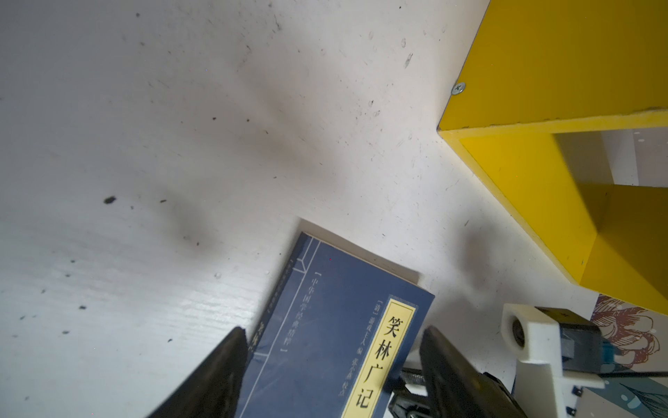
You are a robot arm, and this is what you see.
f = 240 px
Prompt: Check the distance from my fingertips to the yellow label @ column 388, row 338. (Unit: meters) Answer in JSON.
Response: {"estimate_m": 0.115}

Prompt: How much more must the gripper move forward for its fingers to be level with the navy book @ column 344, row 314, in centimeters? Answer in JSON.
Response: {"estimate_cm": 5.2}

